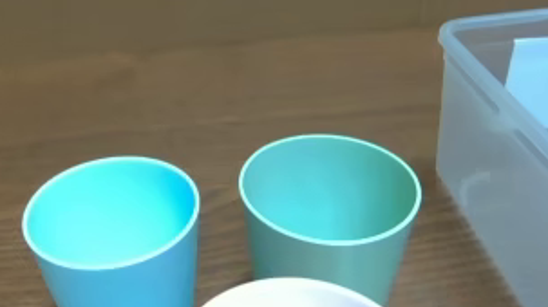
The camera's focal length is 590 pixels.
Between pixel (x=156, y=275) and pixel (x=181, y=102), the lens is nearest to pixel (x=156, y=275).
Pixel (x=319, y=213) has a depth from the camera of 12.3 inches.
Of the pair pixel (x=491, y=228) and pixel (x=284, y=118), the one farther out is pixel (x=284, y=118).
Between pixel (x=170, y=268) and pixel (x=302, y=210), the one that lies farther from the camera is pixel (x=302, y=210).
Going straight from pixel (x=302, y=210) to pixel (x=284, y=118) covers 6.9 inches.
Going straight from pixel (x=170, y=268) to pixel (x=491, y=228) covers 7.7 inches.
